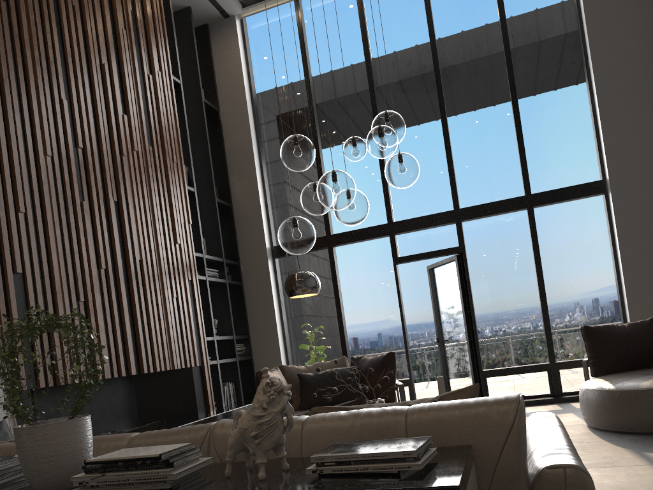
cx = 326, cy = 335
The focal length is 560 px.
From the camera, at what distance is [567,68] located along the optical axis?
6.69 metres

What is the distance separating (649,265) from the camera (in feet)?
20.4

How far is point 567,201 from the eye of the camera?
6718mm

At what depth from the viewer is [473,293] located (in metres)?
7.08

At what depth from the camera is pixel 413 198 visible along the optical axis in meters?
7.29

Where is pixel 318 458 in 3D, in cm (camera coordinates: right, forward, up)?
(-2, 137, -30)

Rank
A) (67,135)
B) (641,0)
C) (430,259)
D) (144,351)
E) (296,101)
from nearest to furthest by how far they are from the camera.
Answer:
(67,135), (144,351), (641,0), (296,101), (430,259)

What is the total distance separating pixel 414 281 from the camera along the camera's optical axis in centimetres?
2487

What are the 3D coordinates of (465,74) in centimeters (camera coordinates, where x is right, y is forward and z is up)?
(175, 705, 330)

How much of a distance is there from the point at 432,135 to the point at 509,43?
4.60 feet

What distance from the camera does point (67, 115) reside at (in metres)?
4.67

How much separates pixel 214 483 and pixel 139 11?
243 inches

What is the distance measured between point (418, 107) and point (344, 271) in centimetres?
232

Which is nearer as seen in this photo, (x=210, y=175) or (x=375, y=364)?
(x=375, y=364)

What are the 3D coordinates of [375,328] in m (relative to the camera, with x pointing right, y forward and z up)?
(0.65, 7.49, 0.10)

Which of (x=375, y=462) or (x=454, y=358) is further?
(x=454, y=358)

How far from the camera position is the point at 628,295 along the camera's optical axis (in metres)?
6.30

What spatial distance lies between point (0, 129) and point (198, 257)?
2947 mm

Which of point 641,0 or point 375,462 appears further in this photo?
point 641,0

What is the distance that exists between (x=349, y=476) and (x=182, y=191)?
5.56 metres

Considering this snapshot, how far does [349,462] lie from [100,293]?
4.05m

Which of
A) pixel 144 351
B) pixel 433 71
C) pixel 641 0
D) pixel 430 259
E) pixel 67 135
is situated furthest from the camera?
pixel 430 259

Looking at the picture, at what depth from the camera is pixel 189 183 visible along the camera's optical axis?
6.89 metres
